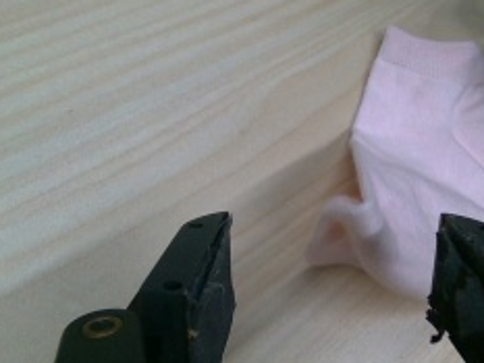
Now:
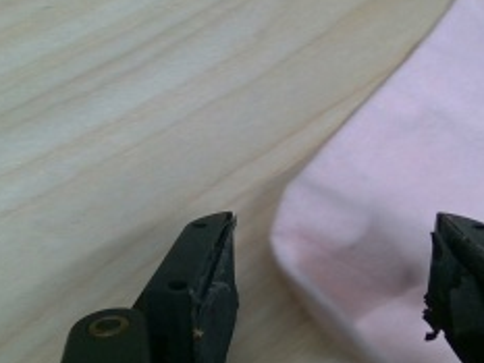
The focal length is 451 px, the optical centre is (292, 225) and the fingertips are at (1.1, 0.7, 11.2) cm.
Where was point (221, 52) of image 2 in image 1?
[212, 146]
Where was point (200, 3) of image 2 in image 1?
[194, 106]
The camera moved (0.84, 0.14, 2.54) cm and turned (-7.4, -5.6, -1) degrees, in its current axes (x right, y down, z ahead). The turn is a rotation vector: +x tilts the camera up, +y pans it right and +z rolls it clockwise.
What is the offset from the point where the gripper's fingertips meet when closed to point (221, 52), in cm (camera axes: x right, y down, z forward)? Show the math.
In image 1: (212, 146)
Lens distortion: small
Without the rotation = (212, 146) rotated by (7.4, 5.6, 1) degrees = (257, 85)
Disparity in x = 257 - 221 = 36 px
Pixels from centre = 257 - 292 = -35 px
Depth = (focal length · move right - pixels from centre · move ahead) / disparity = (451 · 0.84 - (-35) · 2.54) / 36 = (378.84 - (-88.9)) / 36 = 467.74 / 36 = 13.0 cm
Right of the camera = (x - centre x) · depth / focal length = (221 - 292) · 13.0 / 451 = -2.0 cm
Down from the camera = (y - centre y) · depth / focal length = (52 - 225) · 13.0 / 451 = -5.0 cm
From the fingertips = (right, down, depth) - fingertips = (-2.0, -5.0, 13.0) - (1.1, 0.7, 11.2) = (-3.1, -5.7, 1.8) cm
Between the fingers? no
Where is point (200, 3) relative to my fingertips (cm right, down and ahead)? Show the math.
In image 1: (194, 106)
Lens distortion: small
Without the rotation = (194, 106) rotated by (7.4, 5.6, 1) degrees = (239, 42)
Disparity in x = 239 - 200 = 39 px
Pixels from centre = 239 - 292 = -53 px
Depth = (focal length · move right - pixels from centre · move ahead) / disparity = (451 · 0.84 - (-53) · 2.54) / 39 = (378.84 - (-134.62)) / 39 = 513.46 / 39 = 13.2 cm
Right of the camera = (x - centre x) · depth / focal length = (200 - 292) · 13.2 / 451 = -2.7 cm
Down from the camera = (y - centre y) · depth / focal length = (3 - 225) · 13.2 / 451 = -6.5 cm
From the fingertips = (right, down, depth) - fingertips = (-2.7, -6.5, 13.2) - (1.1, 0.7, 11.2) = (-3.8, -7.2, 2.0) cm
Between the fingers? no
